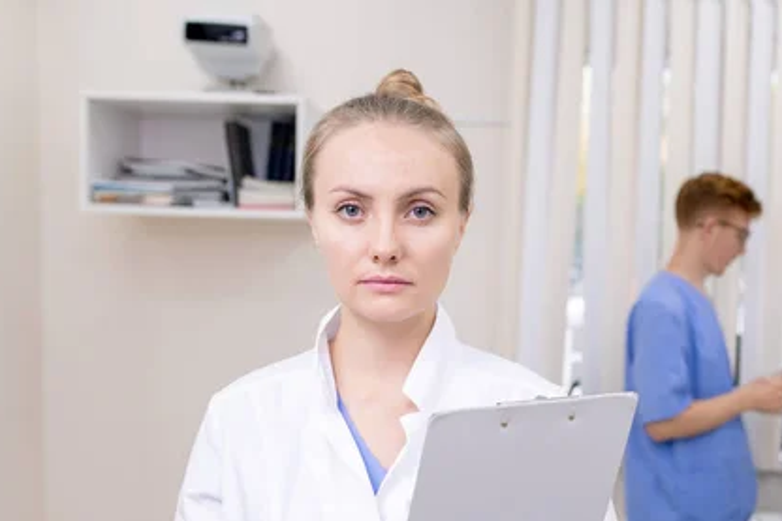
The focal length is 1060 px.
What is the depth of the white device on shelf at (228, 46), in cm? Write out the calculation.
Edge pixels: (184, 44), (274, 45)
Physical size ≈ 24.6 cm
Size in the image = √((274 - 184)² + (45 - 44)²) = 90 px
Depth = focal length × physical size / size in the image = 1060 × 24.6 / 90 = 289.7 cm
